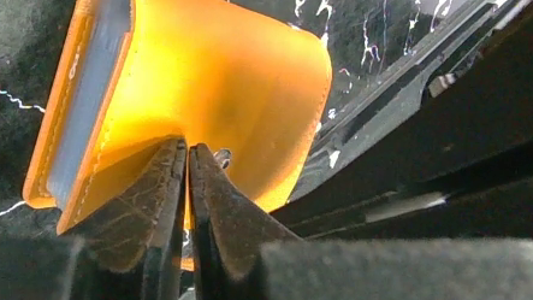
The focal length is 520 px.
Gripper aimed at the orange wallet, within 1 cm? no
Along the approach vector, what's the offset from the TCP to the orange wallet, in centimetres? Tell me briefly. 1.2 cm.
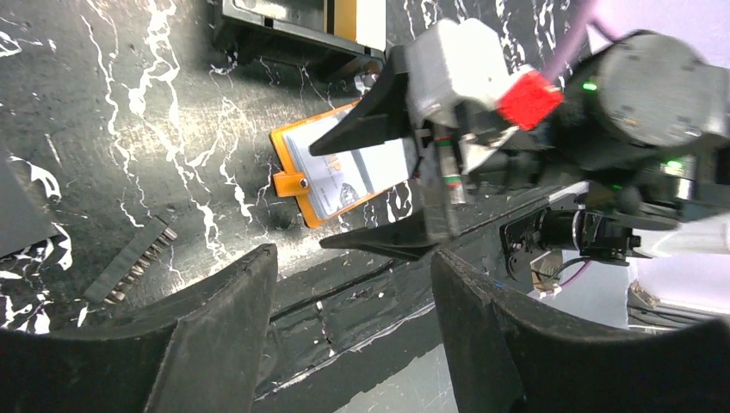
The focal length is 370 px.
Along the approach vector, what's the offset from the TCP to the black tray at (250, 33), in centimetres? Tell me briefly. 21.7 cm.
